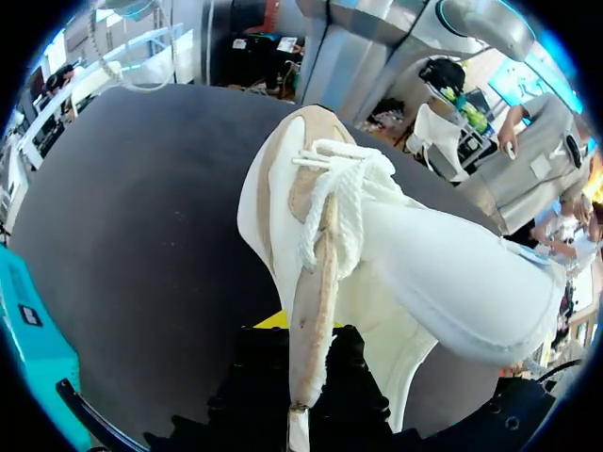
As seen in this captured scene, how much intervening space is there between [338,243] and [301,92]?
84.0cm

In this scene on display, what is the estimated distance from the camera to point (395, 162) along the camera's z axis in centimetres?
39.4

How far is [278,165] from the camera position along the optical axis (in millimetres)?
115

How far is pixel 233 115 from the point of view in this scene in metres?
0.346

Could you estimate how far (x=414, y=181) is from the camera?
38.6cm

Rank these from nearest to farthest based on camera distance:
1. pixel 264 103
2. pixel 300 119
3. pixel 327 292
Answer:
pixel 327 292
pixel 300 119
pixel 264 103

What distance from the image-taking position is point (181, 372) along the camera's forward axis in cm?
16.6

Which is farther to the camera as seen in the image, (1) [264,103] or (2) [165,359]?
(1) [264,103]

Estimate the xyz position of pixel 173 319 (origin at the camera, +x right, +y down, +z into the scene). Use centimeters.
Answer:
(-15.4, 11.0, 19.2)

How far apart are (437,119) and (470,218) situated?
124.2 centimetres

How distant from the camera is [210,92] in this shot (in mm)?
369

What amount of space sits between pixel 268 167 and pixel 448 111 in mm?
2010

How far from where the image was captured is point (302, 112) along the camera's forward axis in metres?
0.130

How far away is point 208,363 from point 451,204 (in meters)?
0.590

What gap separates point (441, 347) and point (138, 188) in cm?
59.4

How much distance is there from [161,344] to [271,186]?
23.6 cm

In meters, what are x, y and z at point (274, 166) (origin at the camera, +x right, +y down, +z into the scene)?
(-0.015, -0.040, 0.117)

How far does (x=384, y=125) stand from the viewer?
66.96 inches

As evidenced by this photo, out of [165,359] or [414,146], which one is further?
[414,146]

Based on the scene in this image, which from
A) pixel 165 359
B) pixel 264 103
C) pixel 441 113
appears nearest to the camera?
pixel 165 359

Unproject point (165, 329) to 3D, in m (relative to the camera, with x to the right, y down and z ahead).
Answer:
(-0.166, 0.122, 0.184)

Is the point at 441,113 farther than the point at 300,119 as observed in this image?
Yes

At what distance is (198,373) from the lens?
0.565 ft
